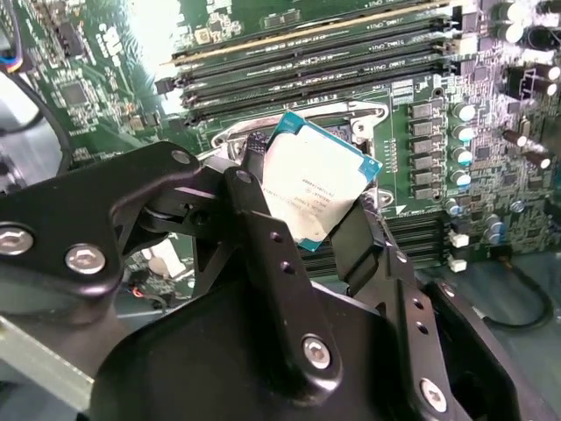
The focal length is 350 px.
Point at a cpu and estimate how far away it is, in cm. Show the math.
Position in the image: (320, 174)
Edge pixels: (264, 157), (349, 209)
Apparent size = √((349 - 264)² + (209 - 157)²) = 100 px
True size ≈ 4.3 cm
Depth = focal length · true size / apparent size = 350 · 4.3 / 100 = 15.1 cm
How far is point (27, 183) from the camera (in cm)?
24.3
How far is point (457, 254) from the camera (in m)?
0.22
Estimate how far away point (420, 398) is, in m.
0.06
